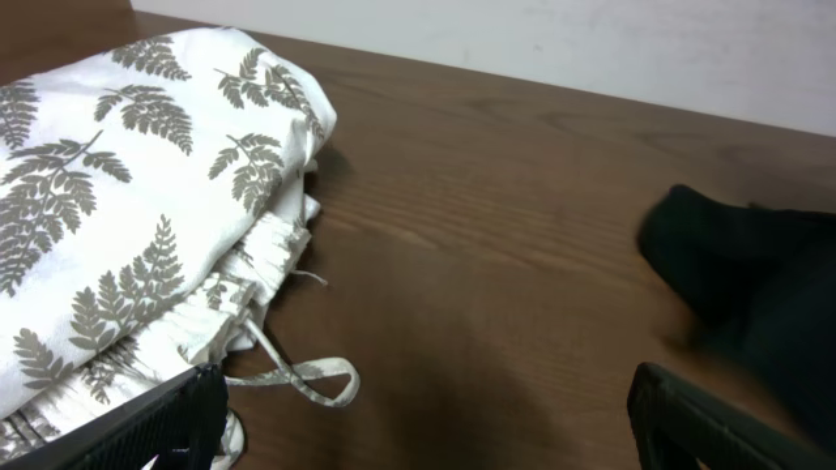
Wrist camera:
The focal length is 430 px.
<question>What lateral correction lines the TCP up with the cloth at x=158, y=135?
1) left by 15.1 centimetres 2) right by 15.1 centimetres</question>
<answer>1)</answer>
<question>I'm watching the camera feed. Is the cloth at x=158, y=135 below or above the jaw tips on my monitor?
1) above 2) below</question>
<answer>1)</answer>
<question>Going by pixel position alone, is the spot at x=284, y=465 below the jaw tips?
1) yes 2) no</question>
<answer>1)</answer>
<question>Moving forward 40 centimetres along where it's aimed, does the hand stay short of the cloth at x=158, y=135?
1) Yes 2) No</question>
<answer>2)</answer>
